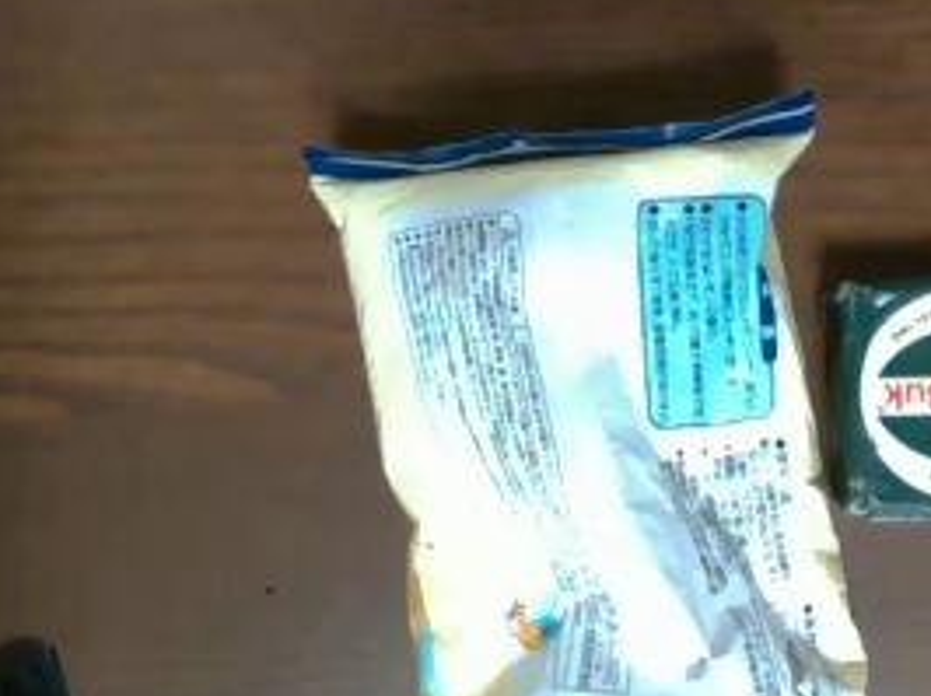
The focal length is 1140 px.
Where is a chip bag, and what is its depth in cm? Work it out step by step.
Location: (621, 547)
Edges: (412, 567), (832, 512)
Span in pixels = √((832 − 412)² + (567 − 512)²) = 424 px
Actual span ≈ 11.1 cm
Depth = focal length × actual span / span in pixels = 1140 × 11.1 / 424 = 29.8 cm
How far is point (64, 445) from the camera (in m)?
0.322
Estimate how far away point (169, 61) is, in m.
0.334
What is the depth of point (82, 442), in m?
0.322
